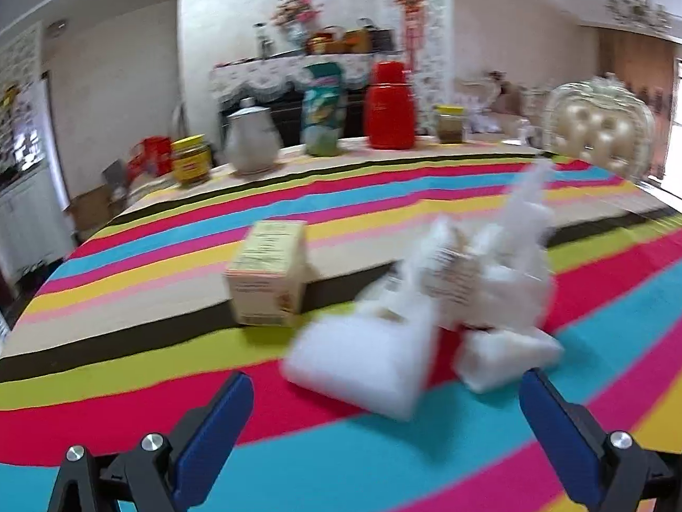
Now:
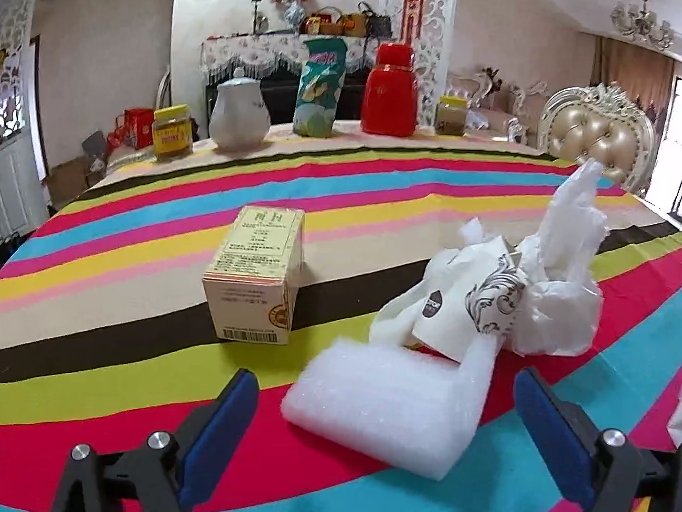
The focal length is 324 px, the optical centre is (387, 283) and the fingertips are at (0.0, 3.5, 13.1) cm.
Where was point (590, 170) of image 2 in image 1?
[544, 166]
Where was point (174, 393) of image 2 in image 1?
[204, 365]
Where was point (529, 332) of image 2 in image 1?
[485, 304]
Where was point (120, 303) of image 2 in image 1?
[153, 305]
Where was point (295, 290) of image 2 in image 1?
[301, 284]
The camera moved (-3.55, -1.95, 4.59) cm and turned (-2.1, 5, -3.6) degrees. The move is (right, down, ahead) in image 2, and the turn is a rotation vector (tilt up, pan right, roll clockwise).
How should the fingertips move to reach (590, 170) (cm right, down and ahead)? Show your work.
Match in image 1: (544, 166)
Lens distortion: too large to triangulate
Depth by eye ≈ 16.0 cm
Right of the camera ≈ 12.3 cm
Down from the camera ≈ -6.8 cm
From the fingertips = (right, down, depth) - fingertips = (12.3, -6.8, 16.0) - (0.0, 3.5, 13.1) = (12.3, -10.3, 2.9) cm
Would the fingertips close on that exact spot? no
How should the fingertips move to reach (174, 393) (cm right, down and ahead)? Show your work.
Match in image 1: (204, 365)
Lens distortion: too large to triangulate
Depth by eye ≈ 15.4 cm
Right of the camera ≈ -12.6 cm
Down from the camera ≈ 6.6 cm
From the fingertips = (right, down, depth) - fingertips = (-12.6, 6.6, 15.4) - (0.0, 3.5, 13.1) = (-12.6, 3.1, 2.3) cm
Would the fingertips close on that exact spot? no
